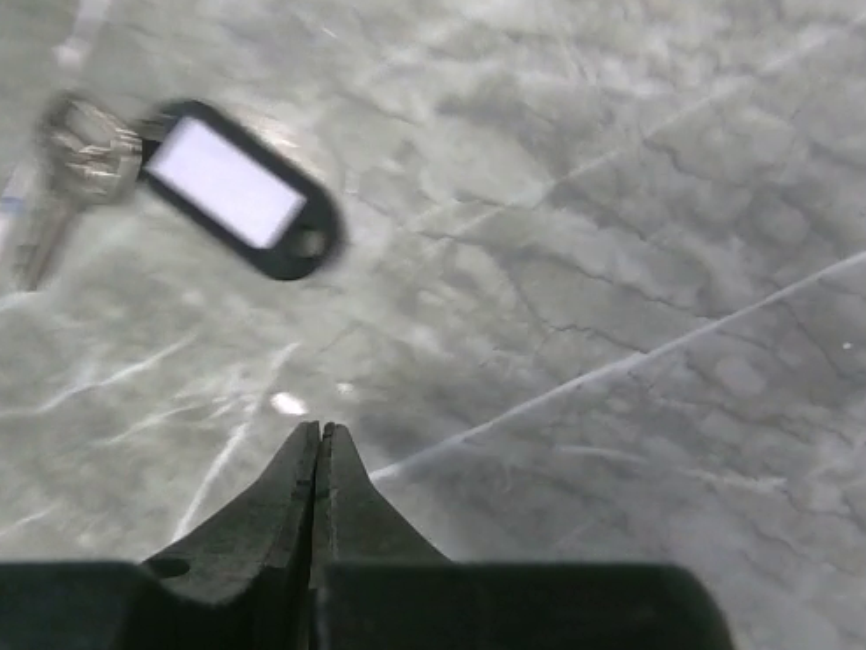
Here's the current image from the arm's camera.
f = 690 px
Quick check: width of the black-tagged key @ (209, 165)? Just about 0.9 in.
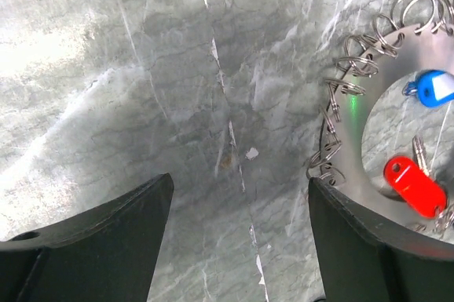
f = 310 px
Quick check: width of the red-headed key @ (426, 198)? Just about 0.8 in.
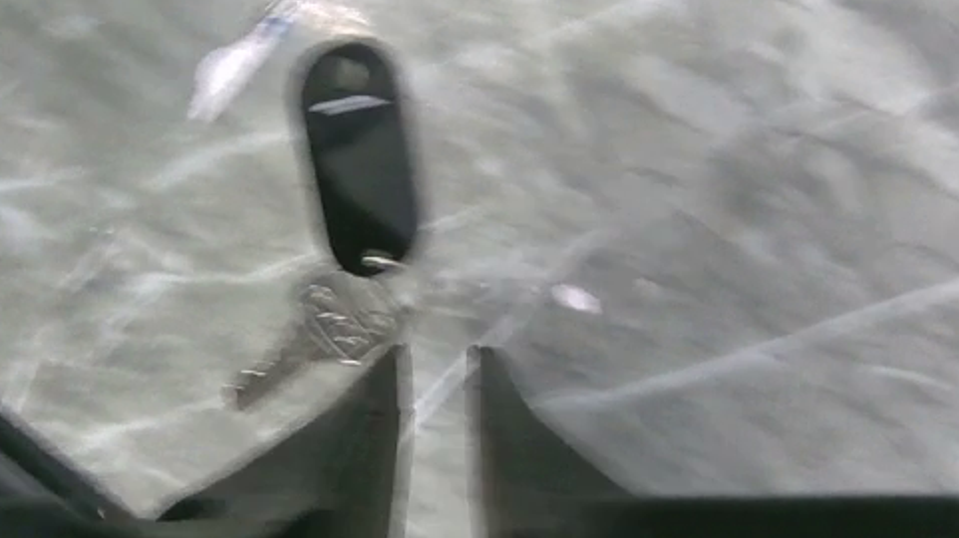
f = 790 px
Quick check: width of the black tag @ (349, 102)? Just about 0.9 in.
